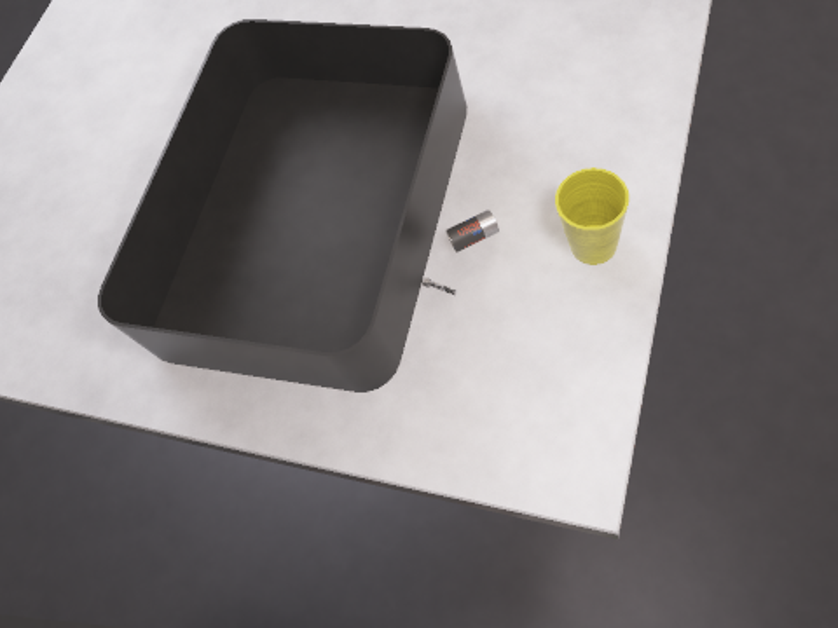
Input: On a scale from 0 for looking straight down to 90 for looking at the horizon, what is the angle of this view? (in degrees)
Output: 29
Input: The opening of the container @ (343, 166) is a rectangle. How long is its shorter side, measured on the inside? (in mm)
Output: 270
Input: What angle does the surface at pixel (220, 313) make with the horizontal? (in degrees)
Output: 0
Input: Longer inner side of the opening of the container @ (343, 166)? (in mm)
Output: 374
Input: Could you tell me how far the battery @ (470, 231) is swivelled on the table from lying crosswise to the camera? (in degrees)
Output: 23
